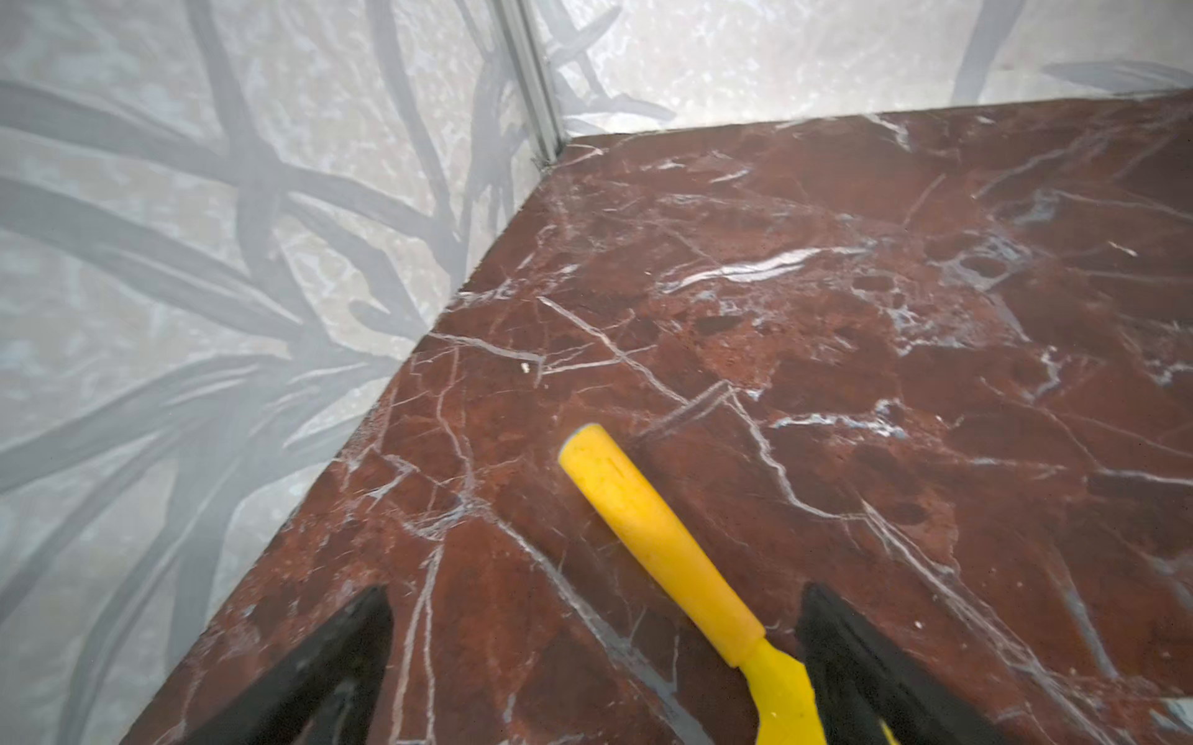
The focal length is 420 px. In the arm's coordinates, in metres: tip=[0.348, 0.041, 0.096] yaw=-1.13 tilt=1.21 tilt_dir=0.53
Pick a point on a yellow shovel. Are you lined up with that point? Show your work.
Yellow shovel: at (594, 461)
Going straight down, the gripper lands at: (646, 676)
Gap right in the image ≈ -0.011 m
Gap up in the image ≈ 0.068 m
Image right, in the arm's axes = (cos(yaw), sin(yaw)) = (cos(-1.13), sin(-1.13)) = (0.427, -0.904)
Image up, in the arm's axes = (-sin(yaw), cos(yaw)) = (0.904, 0.427)
Move = gap right * image right + gap up * image up = -0.011 * (0.427, -0.904) + 0.068 * (0.904, 0.427) = (0.057, 0.039) m
Goal = tip + move = (0.348, 0.041) + (0.057, 0.039) = (0.405, 0.080) m
Length of the move = sqrt(0.057^2 + 0.039^2) = 0.069 m
Lined up (within 0.02 m)? 0.069 >= 0.02, so no
